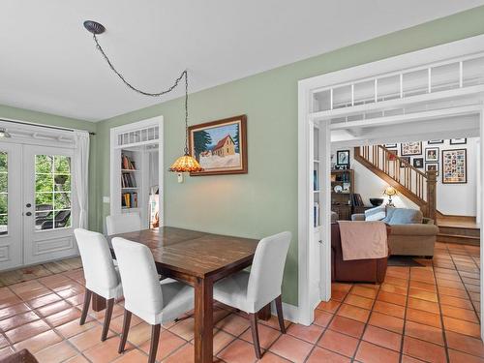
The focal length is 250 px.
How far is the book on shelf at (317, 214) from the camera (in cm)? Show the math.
Edge pixels: (316, 201), (316, 226)
Physical size ≈ 26.3 cm
Size in the image = 226 - 201 = 25 px
Depth = focal length × physical size / size in the image = 250 × 26.3 / 25 = 263.0 cm
